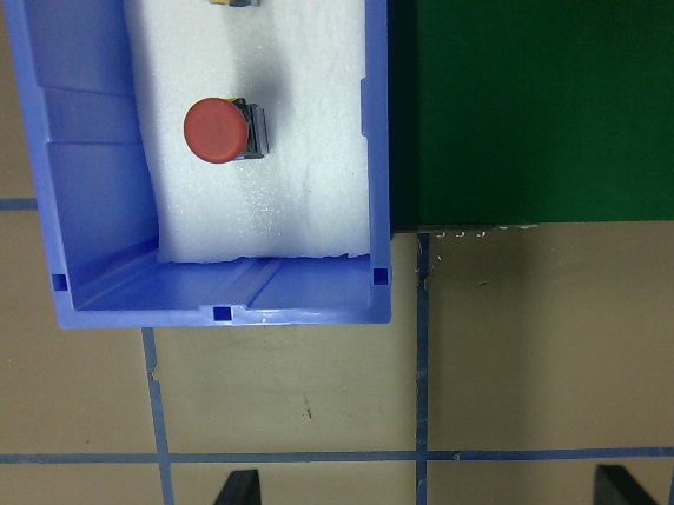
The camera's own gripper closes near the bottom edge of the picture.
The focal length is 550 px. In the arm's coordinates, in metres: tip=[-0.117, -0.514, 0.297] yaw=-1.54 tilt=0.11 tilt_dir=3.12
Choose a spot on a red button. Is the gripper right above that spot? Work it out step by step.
Red button: at (216, 130)
Where the gripper would land: (398, 270)
Gap right in the picture ≈ -0.110 m
Gap up in the picture ≈ 0.112 m
Picture right, in the arm's axes = (cos(yaw), sin(yaw)) = (cos(-1.54), sin(-1.54)) = (0.031, -1.000)
Picture up, in the arm's axes = (-sin(yaw), cos(yaw)) = (1.000, 0.031)
Move = gap right × picture right + gap up × picture up = -0.110 × (0.031, -1.000) + 0.112 × (1.000, 0.031) = (0.109, 0.113) m
Target = tip + move = (-0.117, -0.514) + (0.109, 0.113) = (-0.008, -0.401) m
Distance to move = √(0.109² + 0.113²) = 0.157 m
Lined up (within 0.02 m)? 0.157 ≥ 0.02, so no
